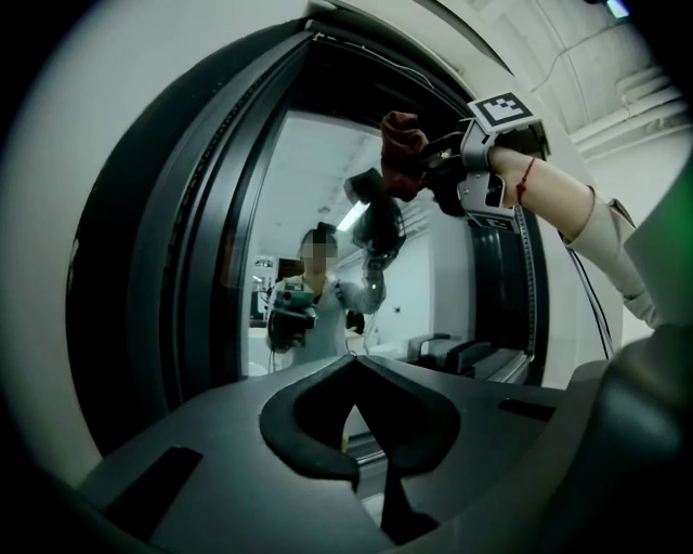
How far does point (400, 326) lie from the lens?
299.8 cm

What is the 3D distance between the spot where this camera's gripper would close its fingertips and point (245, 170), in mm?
248

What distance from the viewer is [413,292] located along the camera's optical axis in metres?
2.78

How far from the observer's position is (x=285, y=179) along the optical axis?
2032 millimetres

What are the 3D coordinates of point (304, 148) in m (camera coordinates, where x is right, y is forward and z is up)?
(-0.510, 1.562, 1.462)

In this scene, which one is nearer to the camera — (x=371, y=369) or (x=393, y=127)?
(x=371, y=369)

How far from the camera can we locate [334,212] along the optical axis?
2.68 m

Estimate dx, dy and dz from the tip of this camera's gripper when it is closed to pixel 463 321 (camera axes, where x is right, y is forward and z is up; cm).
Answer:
(41.8, 41.9, -11.6)

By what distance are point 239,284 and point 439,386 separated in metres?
0.28

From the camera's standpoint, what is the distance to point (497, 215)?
124 mm

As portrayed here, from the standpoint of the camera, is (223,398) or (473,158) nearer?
(223,398)

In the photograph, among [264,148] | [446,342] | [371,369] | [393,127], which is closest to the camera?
[371,369]

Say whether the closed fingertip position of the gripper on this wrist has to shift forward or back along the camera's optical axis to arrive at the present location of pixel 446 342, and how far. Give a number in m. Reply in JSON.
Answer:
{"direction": "forward", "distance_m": 0.190}

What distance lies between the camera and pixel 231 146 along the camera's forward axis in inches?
4.45

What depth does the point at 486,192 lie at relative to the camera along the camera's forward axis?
0.422ft

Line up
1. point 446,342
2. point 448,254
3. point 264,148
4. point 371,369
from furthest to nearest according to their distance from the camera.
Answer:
point 448,254 → point 446,342 → point 264,148 → point 371,369

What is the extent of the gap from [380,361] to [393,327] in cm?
333.7

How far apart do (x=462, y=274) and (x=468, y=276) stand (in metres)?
0.03

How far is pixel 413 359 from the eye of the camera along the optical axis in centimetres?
27.8

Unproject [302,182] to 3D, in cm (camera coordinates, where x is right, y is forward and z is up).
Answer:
(-66.6, 210.0, 134.3)

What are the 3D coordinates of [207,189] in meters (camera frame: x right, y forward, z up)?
(-0.115, 0.099, 0.070)

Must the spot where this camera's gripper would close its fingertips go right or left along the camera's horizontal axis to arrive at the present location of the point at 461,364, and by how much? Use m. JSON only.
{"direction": "right", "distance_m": 0.167}

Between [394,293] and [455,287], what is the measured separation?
271.2 cm

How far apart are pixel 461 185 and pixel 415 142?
89 millimetres

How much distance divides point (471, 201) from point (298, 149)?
211.8 centimetres

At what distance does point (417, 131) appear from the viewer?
0.545ft

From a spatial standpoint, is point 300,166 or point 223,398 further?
point 300,166
